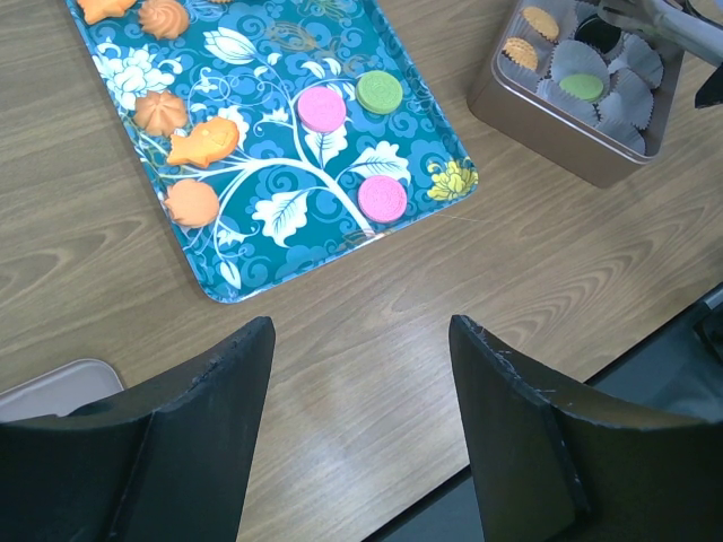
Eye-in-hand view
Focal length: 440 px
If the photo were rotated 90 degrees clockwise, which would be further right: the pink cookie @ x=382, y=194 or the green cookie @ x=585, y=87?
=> the green cookie
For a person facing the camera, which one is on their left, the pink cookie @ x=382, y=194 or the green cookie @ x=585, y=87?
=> the green cookie
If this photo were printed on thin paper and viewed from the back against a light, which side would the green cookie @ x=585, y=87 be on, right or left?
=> left
